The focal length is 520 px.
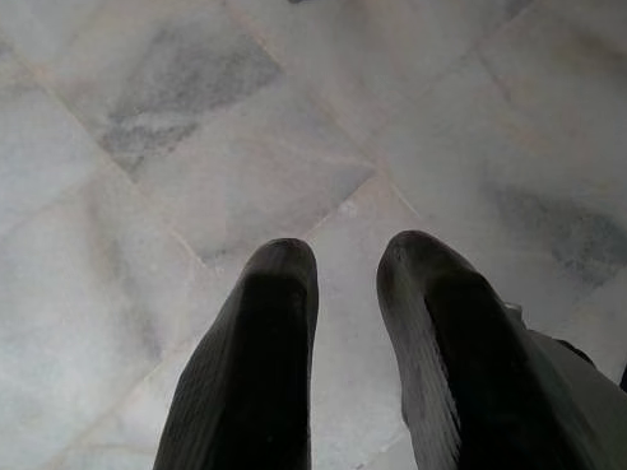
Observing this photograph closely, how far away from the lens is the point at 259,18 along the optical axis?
672mm

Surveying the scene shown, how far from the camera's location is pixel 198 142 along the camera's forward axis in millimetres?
667

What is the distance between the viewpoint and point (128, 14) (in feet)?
2.27

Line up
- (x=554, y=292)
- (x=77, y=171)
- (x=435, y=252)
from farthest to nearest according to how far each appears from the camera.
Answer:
(x=77, y=171) → (x=554, y=292) → (x=435, y=252)

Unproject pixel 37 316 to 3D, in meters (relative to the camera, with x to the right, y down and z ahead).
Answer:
(-0.360, 0.106, 0.674)

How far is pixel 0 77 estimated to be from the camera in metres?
0.70

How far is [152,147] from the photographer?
0.67 metres

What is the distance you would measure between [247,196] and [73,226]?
9.30 inches

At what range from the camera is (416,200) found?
63.7cm

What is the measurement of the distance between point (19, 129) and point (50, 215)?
13.0 centimetres

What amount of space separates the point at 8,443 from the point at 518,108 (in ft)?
2.54

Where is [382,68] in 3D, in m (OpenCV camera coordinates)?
(0.089, -0.214, 0.653)

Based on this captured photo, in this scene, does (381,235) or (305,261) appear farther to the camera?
(381,235)

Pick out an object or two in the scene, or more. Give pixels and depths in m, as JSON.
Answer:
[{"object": "floor tiles", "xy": [154, 166], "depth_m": 0.670}]

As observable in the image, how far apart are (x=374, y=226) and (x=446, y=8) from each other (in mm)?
297

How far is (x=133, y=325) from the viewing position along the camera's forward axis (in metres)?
0.66

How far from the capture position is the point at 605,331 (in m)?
0.61

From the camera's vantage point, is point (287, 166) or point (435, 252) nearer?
point (435, 252)
